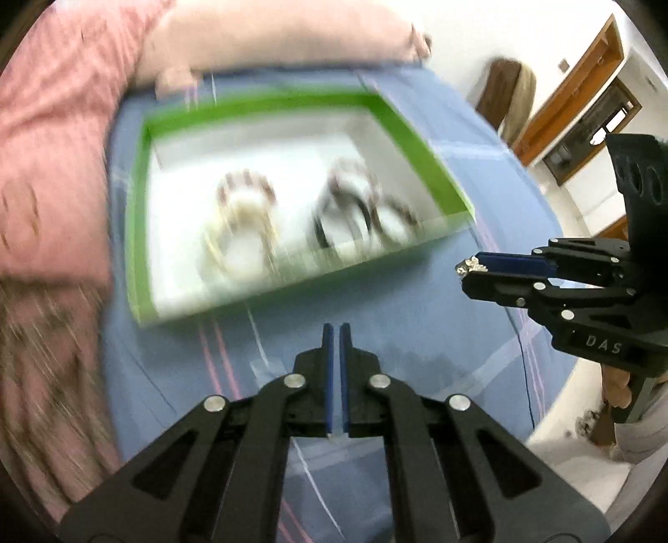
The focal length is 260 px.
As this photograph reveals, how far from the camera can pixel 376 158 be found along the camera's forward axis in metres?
0.302

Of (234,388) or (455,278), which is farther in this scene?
(455,278)

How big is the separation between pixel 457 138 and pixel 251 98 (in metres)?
0.369

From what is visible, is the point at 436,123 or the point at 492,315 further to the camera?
the point at 436,123

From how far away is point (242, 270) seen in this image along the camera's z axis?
0.211 m

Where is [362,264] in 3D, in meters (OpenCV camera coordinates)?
(0.023, -0.001, 0.203)

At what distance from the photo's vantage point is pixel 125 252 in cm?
18.5

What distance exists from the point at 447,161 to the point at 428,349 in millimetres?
289

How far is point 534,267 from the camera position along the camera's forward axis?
0.423 ft

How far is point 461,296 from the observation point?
25.9cm

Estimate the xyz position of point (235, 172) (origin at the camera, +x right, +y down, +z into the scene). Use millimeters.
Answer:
(-106, -101, 250)

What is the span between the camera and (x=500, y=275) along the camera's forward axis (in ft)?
0.426

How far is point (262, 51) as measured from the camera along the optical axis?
30.5 centimetres

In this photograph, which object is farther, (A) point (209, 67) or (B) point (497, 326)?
(A) point (209, 67)

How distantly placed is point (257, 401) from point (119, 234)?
0.232 metres

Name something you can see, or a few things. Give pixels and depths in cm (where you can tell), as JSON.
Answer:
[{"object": "pale pink pillow", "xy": [272, 37]}, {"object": "pink blanket", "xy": [50, 138]}, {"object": "sparkling jewel", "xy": [469, 264], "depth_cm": 15.5}, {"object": "open green box", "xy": [139, 233]}]

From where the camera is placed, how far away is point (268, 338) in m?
0.198

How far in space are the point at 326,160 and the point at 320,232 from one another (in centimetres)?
10.0
